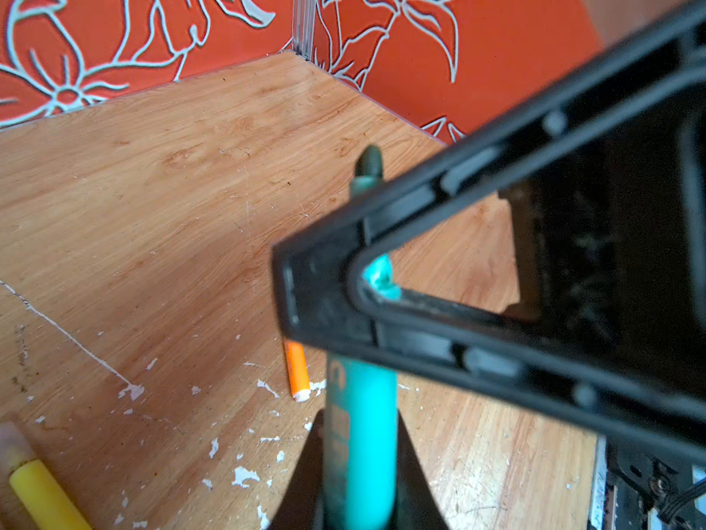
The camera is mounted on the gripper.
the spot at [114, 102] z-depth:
416 mm.
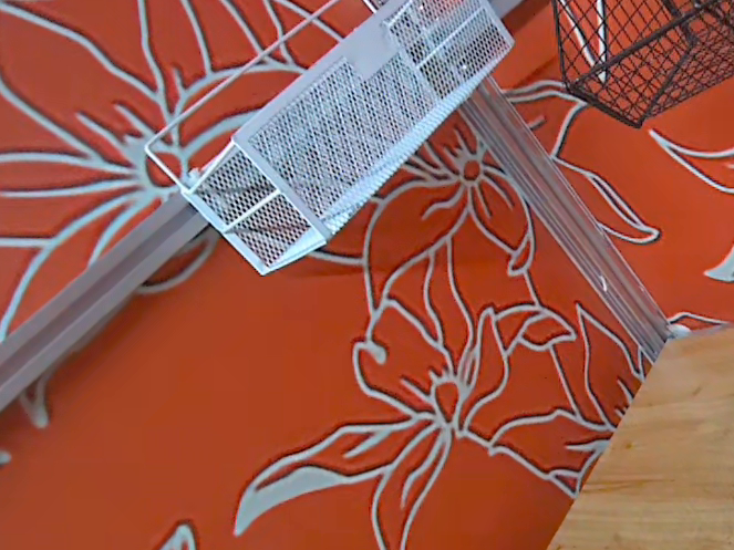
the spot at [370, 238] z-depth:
747 mm.
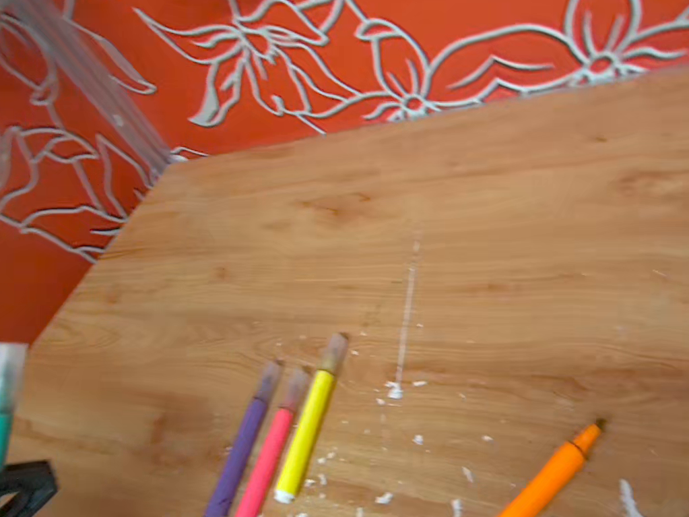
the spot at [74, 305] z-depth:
687 mm.
